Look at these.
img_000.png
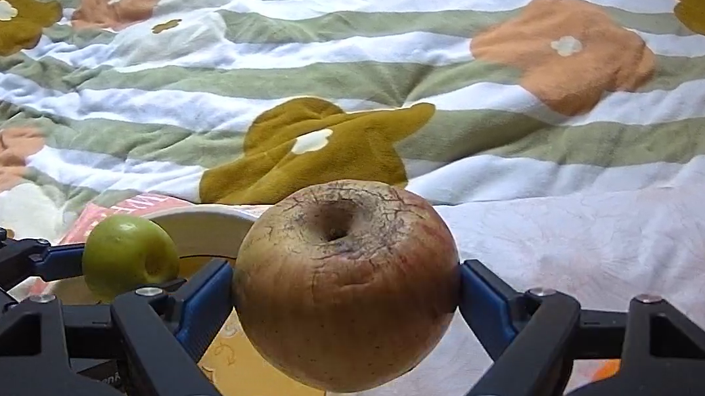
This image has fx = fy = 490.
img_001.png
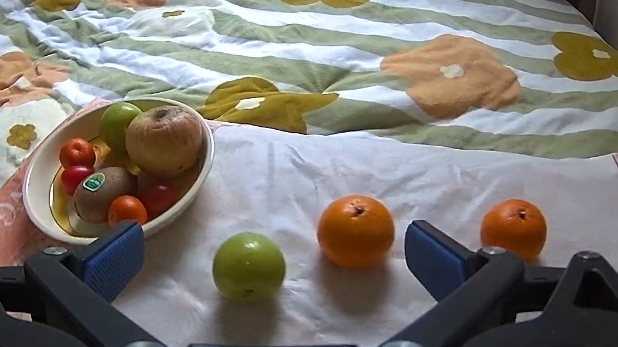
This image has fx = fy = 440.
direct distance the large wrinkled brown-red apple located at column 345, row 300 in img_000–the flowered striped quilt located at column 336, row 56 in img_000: 65.2 cm
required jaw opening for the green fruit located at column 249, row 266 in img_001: 5.3 cm
